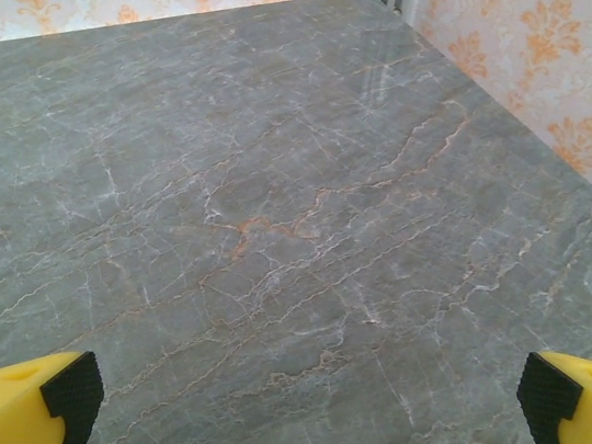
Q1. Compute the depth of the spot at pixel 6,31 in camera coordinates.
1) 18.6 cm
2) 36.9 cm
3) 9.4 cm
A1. 2) 36.9 cm

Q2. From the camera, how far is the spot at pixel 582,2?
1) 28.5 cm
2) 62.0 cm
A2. 1) 28.5 cm

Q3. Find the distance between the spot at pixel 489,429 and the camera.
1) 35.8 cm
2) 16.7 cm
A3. 2) 16.7 cm

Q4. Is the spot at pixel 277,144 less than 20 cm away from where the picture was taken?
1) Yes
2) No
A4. 2) No

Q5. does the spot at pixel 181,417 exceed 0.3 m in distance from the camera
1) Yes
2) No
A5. 2) No

